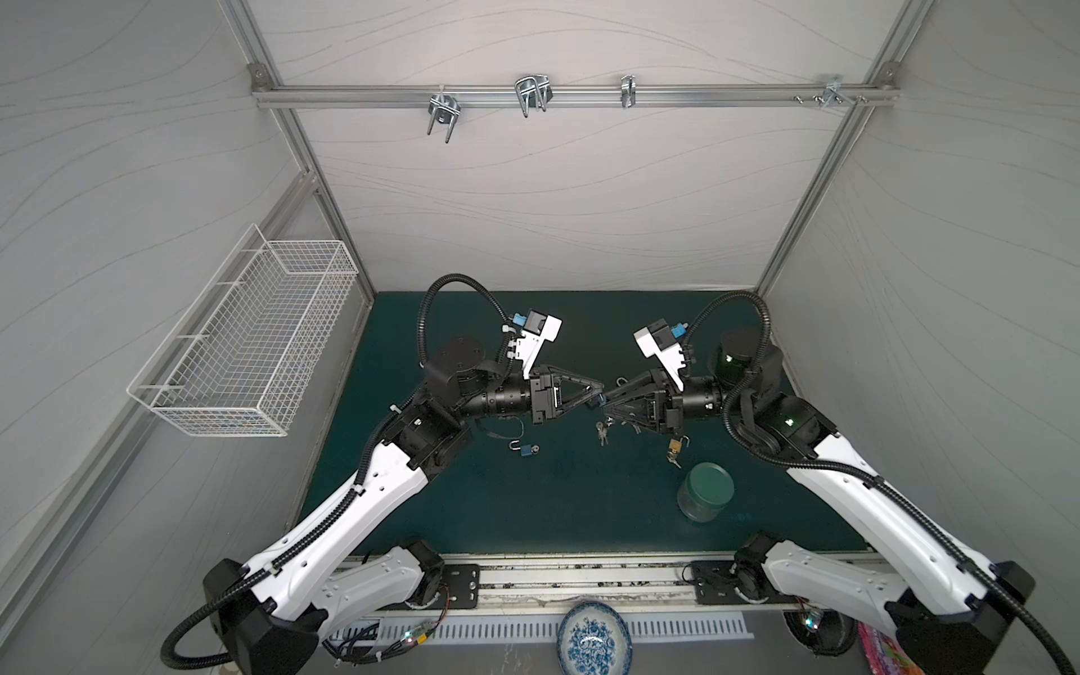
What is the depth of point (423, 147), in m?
0.917
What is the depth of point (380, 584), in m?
0.560
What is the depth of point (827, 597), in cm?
55.7
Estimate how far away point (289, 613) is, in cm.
39.1
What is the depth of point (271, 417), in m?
0.569
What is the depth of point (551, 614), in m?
0.733
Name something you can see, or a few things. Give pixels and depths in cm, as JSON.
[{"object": "white vented cable duct", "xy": [440, 629], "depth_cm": 71.3}, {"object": "brass padlock with keys", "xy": [675, 448], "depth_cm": 92.6}, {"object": "blue padlock", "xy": [526, 450], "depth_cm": 91.7}, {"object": "pink Fox's candy bag", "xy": [883, 656], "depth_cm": 67.4}, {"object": "white wire basket", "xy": [243, 358], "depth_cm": 69.7}, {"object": "blue white patterned plate", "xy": [593, 638], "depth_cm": 69.5}]
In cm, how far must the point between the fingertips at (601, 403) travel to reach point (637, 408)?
5.6
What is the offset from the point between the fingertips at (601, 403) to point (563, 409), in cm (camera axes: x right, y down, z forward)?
-5.5, 0.2, -3.6
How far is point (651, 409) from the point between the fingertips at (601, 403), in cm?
7.0
